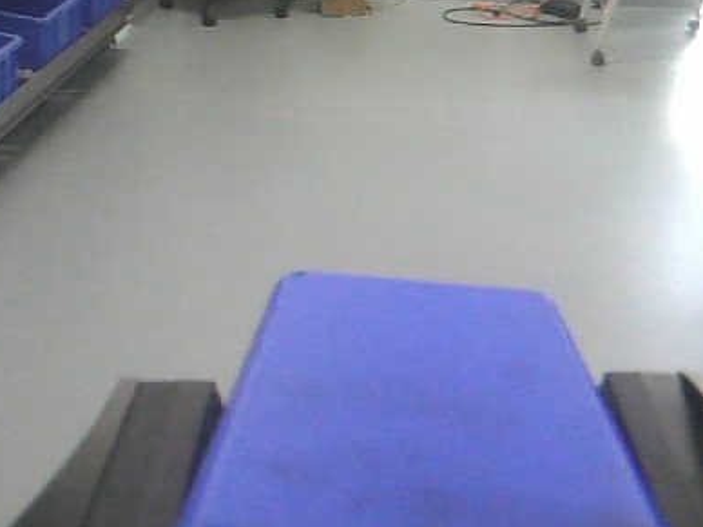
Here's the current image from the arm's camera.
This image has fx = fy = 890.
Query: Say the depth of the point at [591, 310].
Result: It's 1.92m away.
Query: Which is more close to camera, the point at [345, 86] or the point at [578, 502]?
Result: The point at [578, 502] is nearer the lens.
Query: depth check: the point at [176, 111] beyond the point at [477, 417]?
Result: Yes
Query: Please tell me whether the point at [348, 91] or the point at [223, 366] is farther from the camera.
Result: The point at [348, 91] is further away.
